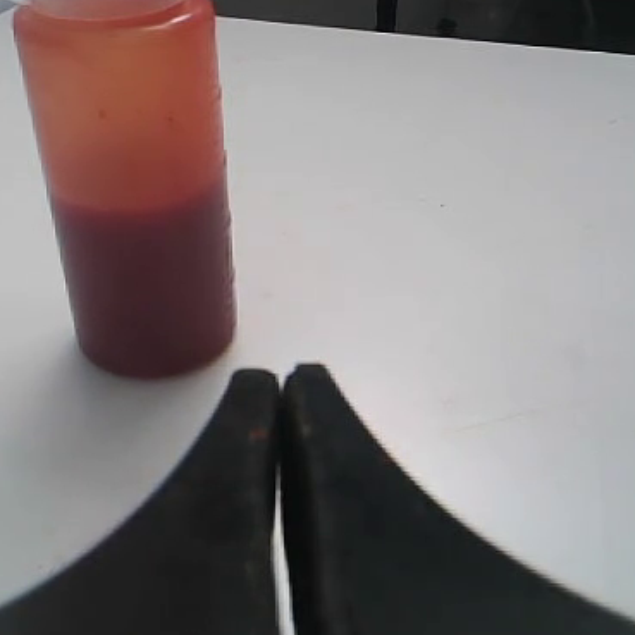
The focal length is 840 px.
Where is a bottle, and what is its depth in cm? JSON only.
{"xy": [116, 28], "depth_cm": 26.1}
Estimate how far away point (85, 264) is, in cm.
31.9
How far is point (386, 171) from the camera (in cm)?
49.4
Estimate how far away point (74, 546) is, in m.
0.282
